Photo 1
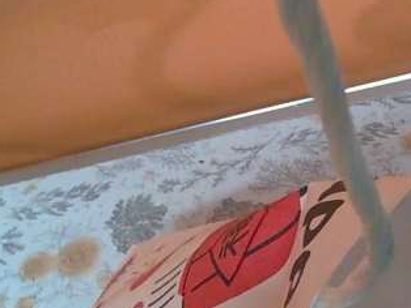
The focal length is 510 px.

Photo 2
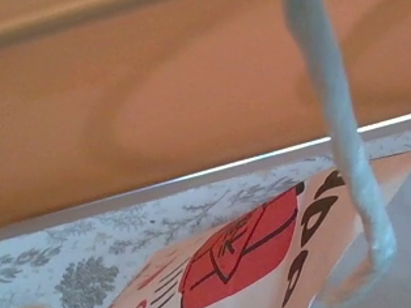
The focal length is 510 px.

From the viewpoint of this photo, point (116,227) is 50.9 cm away.
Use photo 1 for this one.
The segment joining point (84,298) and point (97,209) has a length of 9.3 cm.
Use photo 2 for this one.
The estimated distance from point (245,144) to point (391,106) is 16.3 cm.
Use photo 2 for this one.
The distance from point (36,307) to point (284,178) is 25.6 cm.
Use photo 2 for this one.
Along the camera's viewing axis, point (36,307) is 46.2 cm out.
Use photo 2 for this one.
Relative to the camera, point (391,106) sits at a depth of 53.6 cm.
